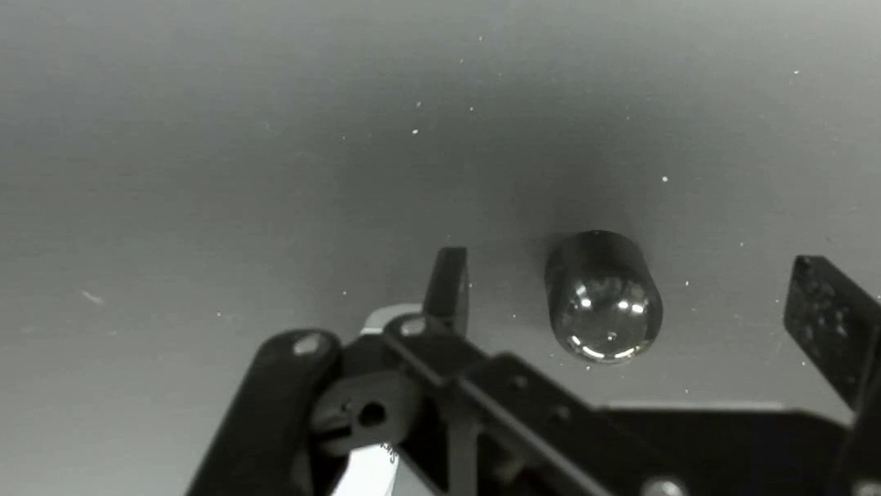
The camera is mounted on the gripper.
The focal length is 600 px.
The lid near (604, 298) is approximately 5 centimetres in width.
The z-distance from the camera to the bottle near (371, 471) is 28 centimetres.
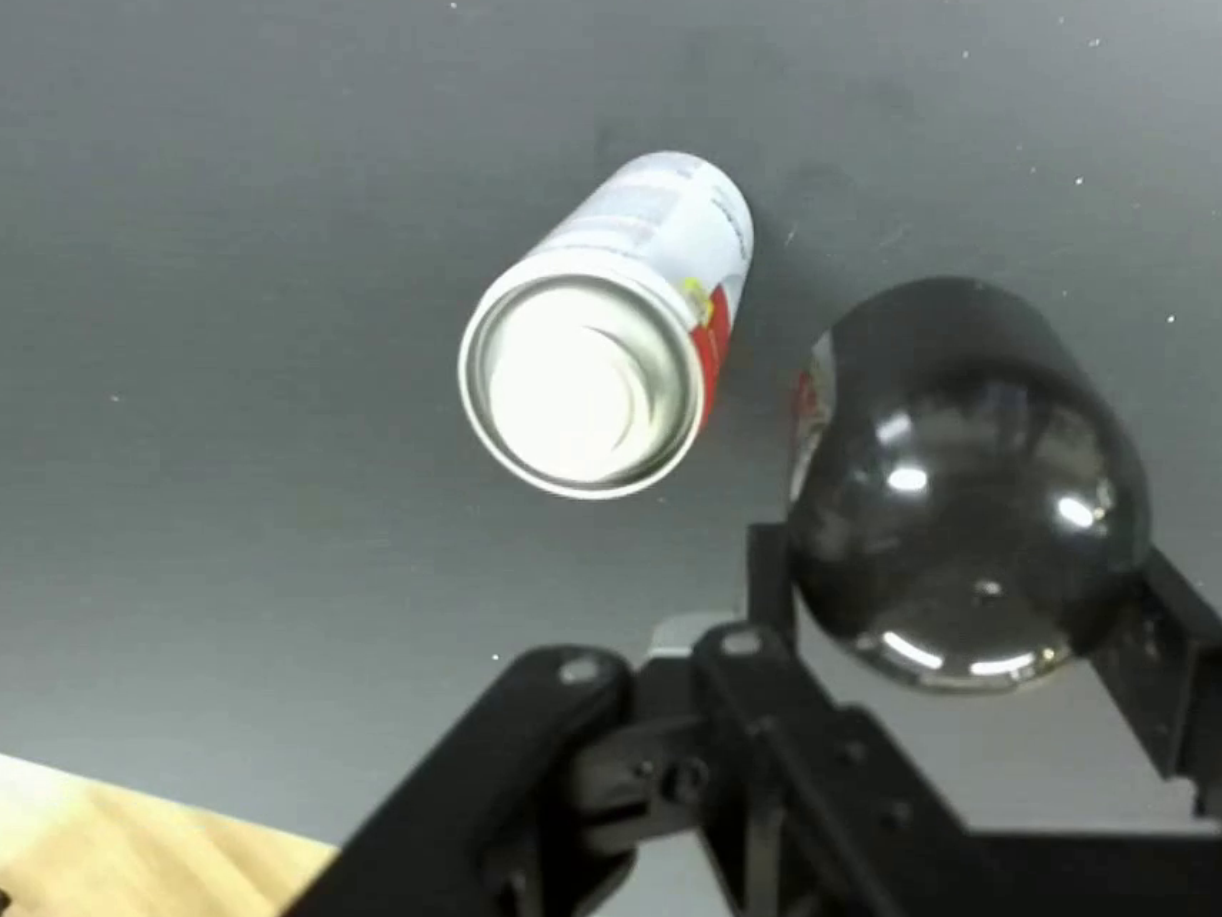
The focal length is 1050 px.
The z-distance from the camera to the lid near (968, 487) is 14 centimetres.
